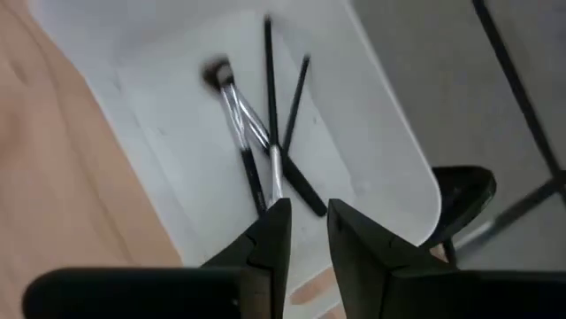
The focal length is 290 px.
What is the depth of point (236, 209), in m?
0.207
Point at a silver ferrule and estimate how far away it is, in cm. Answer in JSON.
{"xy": [231, 98], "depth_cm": 19.6}
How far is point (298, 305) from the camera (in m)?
0.142
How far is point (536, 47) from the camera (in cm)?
149.6
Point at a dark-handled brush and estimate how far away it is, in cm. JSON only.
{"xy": [217, 70], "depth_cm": 19.5}
